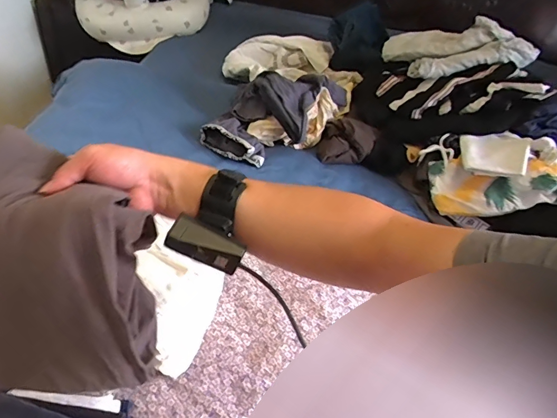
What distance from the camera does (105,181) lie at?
1.264ft

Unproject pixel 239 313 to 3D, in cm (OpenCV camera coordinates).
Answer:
(-6.3, 17.0, 67.4)

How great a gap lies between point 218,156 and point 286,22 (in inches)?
36.30

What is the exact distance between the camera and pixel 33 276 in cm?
36.3

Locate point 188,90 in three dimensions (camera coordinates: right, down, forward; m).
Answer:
(-0.230, -0.301, 1.054)

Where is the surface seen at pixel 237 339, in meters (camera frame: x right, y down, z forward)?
(-0.064, 0.202, 0.645)

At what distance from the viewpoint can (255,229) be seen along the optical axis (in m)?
0.39

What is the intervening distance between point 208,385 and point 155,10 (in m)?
1.20

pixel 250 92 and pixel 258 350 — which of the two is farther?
pixel 250 92

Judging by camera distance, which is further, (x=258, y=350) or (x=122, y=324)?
(x=258, y=350)

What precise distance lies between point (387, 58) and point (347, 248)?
2.605ft

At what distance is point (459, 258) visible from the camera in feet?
1.00

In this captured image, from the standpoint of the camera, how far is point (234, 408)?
1.855ft

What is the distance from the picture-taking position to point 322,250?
1.246 feet

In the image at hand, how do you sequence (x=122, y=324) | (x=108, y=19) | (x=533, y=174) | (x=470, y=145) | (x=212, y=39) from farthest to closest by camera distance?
(x=212, y=39) → (x=108, y=19) → (x=470, y=145) → (x=533, y=174) → (x=122, y=324)

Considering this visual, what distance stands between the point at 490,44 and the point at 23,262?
3.185 ft

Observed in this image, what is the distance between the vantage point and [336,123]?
0.96 metres

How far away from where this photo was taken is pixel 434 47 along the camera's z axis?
3.155 ft

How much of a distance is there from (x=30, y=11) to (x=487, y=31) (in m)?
1.49

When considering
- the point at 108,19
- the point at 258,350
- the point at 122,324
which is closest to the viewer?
the point at 122,324

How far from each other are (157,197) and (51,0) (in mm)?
1497

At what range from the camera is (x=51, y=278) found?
36.4 cm
